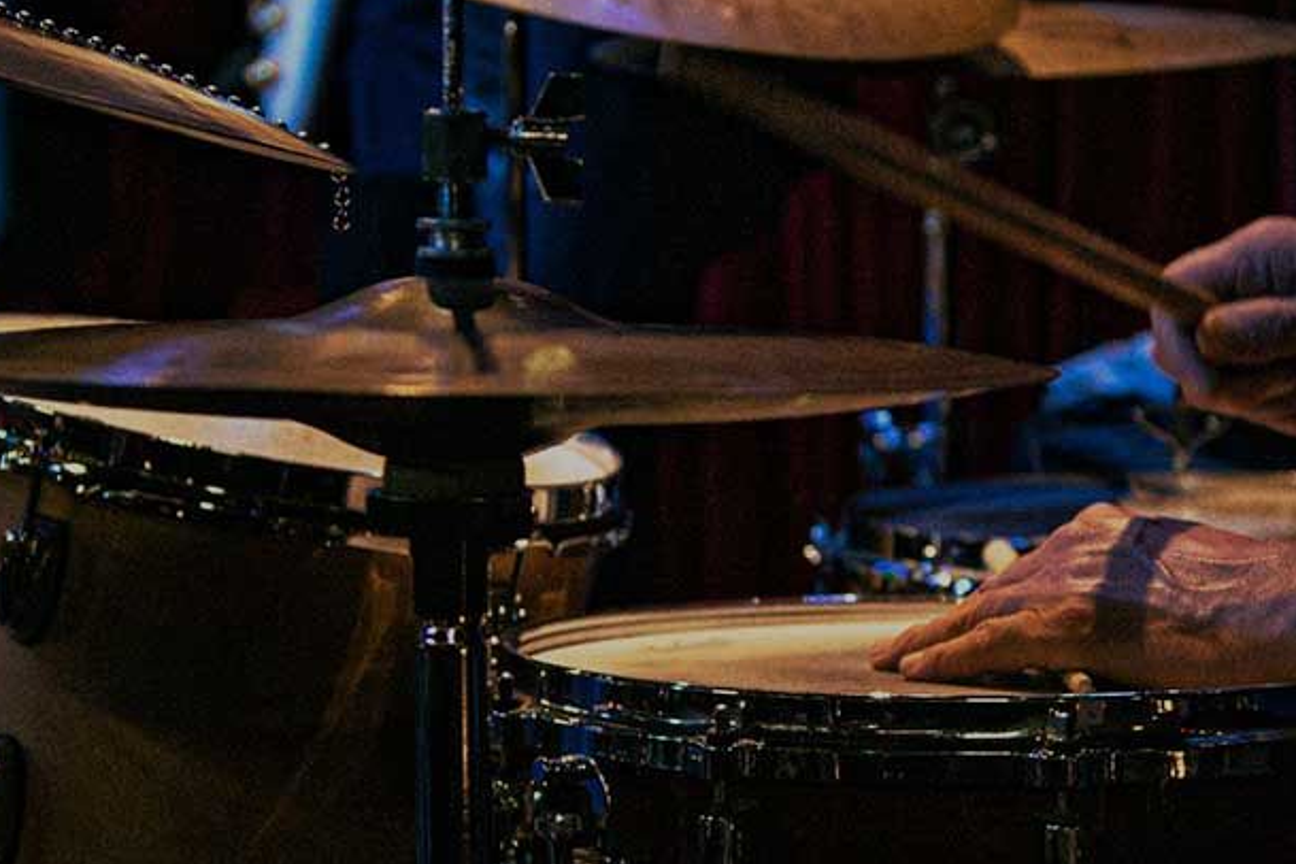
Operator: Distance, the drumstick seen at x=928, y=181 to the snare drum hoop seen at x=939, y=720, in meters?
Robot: Roughly 0.271m.
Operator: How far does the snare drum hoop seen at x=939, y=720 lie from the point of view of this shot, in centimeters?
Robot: 168.2cm.
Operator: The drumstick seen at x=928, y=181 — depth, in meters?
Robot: It's 1.837m away.
